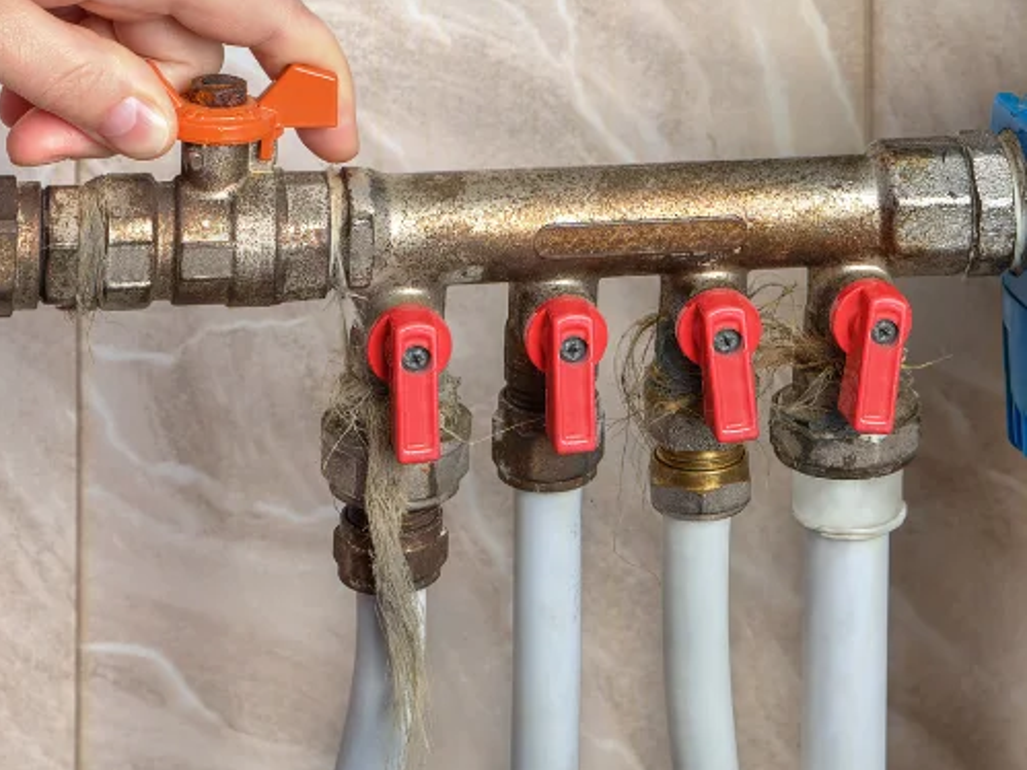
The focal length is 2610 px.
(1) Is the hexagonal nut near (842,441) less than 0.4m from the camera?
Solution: No.
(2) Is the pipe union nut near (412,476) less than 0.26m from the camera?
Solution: No.
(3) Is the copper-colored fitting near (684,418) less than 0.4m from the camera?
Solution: No.
